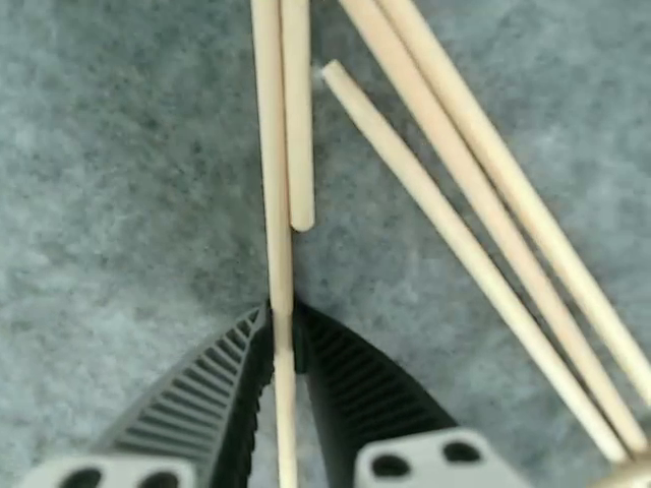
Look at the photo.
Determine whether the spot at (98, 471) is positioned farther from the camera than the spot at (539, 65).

No

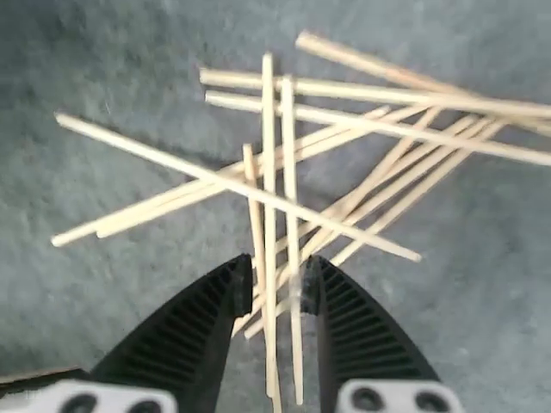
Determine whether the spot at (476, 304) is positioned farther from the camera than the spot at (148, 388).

Yes

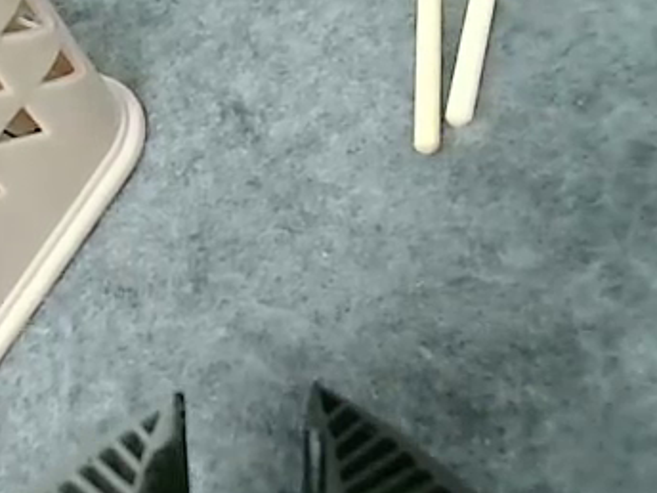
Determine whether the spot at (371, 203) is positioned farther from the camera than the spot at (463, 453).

Yes

